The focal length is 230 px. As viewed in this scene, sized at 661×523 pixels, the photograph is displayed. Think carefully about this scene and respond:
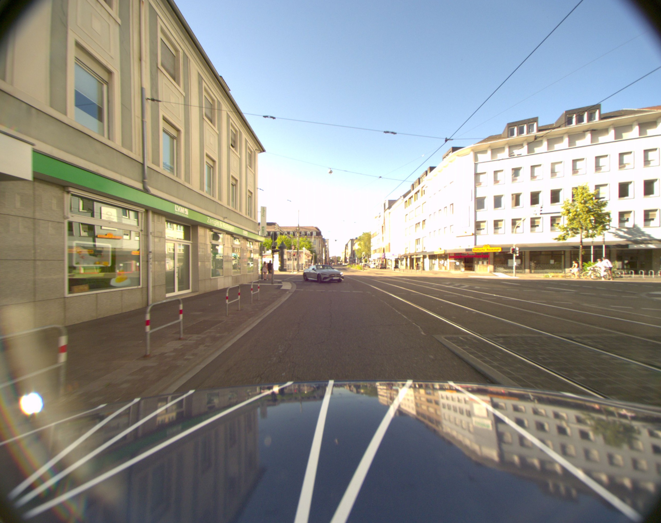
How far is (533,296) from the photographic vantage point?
10.5m

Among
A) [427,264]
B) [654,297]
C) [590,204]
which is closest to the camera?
[654,297]

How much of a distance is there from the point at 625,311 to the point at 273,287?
15633mm

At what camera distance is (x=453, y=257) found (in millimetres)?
33180

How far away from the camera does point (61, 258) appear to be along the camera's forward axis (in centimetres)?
539

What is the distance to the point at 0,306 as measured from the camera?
4388 millimetres

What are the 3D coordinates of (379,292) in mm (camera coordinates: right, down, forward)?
(2452, 1452, 12035)

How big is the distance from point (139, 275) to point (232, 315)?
10.8 ft

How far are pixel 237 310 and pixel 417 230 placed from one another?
148ft

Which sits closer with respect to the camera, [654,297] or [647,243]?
[654,297]

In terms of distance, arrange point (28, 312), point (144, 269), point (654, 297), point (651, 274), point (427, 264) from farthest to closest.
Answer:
point (427, 264)
point (651, 274)
point (654, 297)
point (144, 269)
point (28, 312)

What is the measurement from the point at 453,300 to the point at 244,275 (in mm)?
13210

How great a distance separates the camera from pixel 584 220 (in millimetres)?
21435

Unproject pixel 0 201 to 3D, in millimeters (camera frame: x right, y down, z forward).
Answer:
(-6259, -1188, 4389)

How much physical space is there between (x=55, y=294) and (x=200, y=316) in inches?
122

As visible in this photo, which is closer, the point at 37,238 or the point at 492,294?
the point at 37,238

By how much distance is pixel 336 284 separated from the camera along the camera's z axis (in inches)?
648

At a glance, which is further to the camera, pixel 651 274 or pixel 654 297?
pixel 651 274

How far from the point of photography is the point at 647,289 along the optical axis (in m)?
13.3

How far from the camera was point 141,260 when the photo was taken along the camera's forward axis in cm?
761

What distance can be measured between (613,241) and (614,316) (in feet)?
93.7

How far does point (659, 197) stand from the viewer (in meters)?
23.3

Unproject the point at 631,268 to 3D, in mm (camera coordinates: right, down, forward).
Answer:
(32016, 481, 24796)
